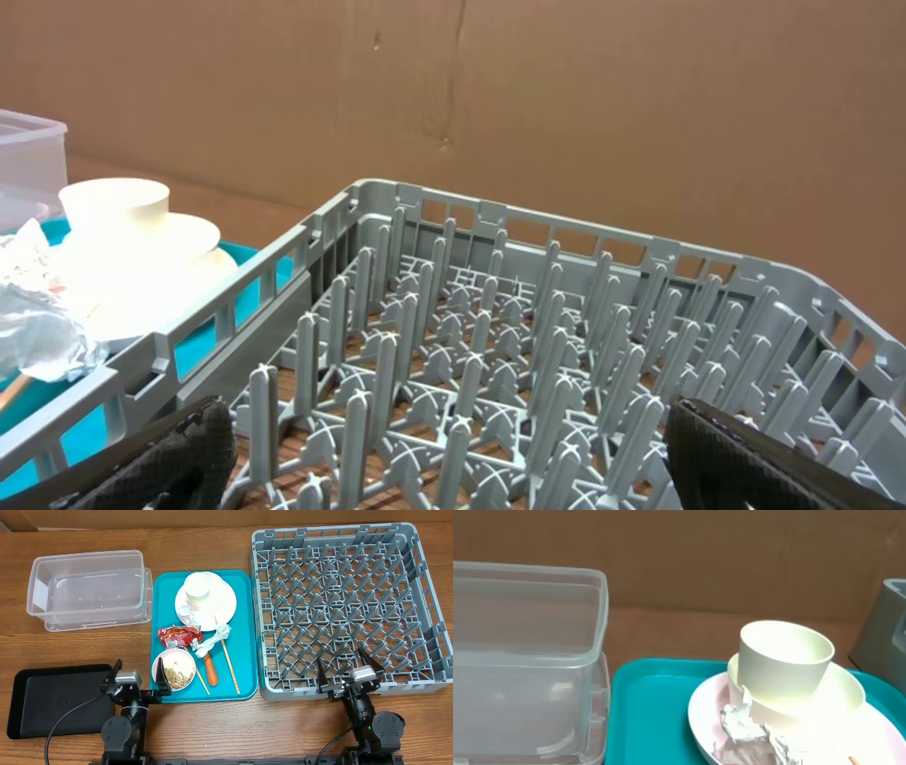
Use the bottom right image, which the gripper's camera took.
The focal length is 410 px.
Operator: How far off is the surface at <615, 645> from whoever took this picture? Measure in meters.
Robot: Its depth is about 0.502 meters.
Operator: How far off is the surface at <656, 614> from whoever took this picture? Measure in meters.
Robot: Its depth is about 0.600 meters.
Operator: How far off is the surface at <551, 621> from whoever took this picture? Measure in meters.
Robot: Its depth is about 0.409 meters.
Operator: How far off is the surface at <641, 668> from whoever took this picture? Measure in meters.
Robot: Its depth is about 0.439 meters.
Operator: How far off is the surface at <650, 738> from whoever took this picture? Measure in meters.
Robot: Its depth is about 0.356 meters.
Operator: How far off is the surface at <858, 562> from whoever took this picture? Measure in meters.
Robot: Its depth is about 0.602 meters.
